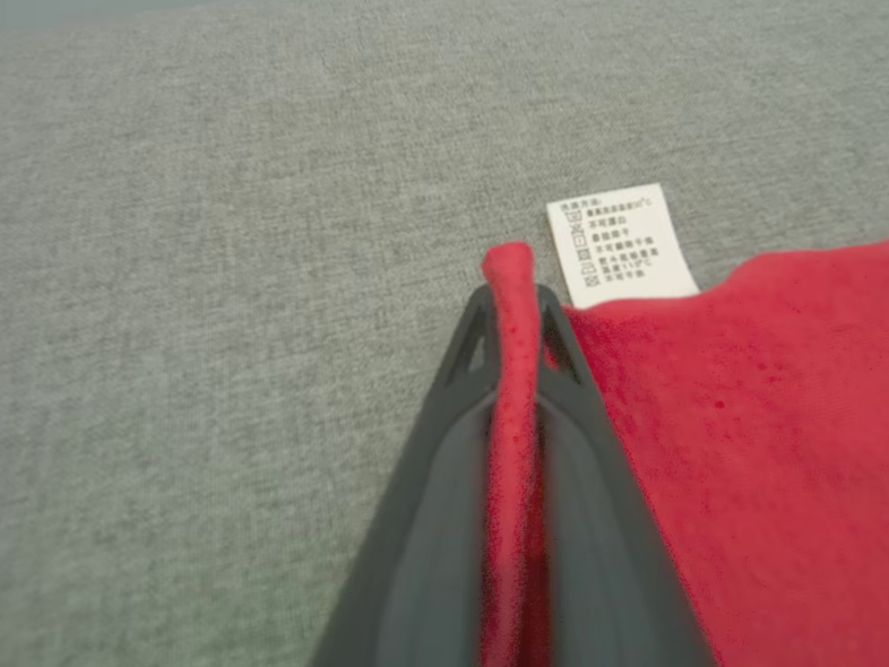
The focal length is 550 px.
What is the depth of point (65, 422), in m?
0.092
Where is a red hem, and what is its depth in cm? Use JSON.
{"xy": [507, 416], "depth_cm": 7.5}
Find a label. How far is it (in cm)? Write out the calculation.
Position in the image: (621, 244)
Endpoints: (559, 259), (677, 238)
Size in pixels = sqrt((677 - 559)**2 + (259 - 238)**2) = 120 px
Physical size ~ 2.6 cm
Distance from the camera = focal length * physical size / size in pixels = 550 * 2.6 / 120 = 11.9 cm
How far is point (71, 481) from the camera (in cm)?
8.7
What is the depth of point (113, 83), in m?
0.151
